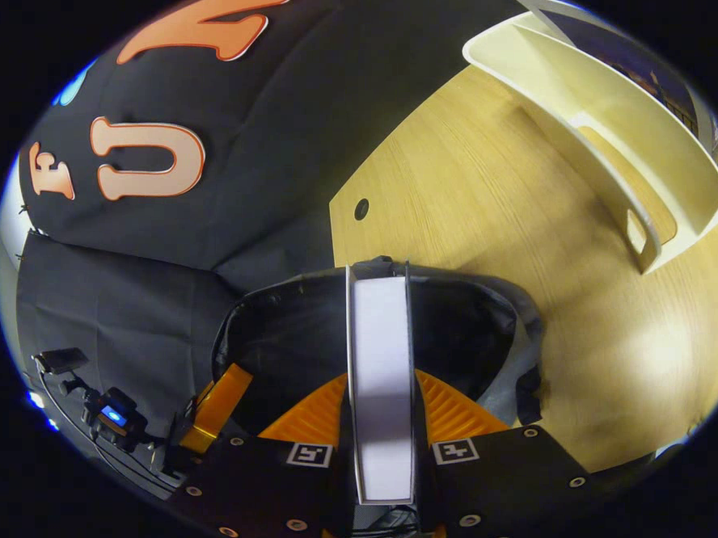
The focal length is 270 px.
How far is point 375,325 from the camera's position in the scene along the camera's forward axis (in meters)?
0.133

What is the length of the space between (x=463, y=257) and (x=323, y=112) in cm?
41.2

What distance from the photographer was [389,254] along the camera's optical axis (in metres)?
0.488

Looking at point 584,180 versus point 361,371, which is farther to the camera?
point 584,180

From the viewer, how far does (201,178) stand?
1.630ft

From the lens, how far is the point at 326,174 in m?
0.631

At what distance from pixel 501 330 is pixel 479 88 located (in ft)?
1.519

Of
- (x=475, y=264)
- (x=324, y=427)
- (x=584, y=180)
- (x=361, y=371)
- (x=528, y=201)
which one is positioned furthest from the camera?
(x=475, y=264)

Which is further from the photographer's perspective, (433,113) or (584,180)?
(433,113)

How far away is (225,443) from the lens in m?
0.062

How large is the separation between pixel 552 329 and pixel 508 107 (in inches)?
14.34

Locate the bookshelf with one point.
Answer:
(614, 126)

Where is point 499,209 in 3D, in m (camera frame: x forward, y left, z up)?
(0.298, -0.182, 0.089)

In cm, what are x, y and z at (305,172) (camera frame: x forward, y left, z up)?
(59.7, 13.5, 27.0)

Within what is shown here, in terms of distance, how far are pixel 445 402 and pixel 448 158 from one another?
41.4cm

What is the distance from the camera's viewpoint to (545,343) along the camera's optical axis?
21.9 centimetres

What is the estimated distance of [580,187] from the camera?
195 millimetres

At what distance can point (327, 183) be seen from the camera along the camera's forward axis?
0.664m
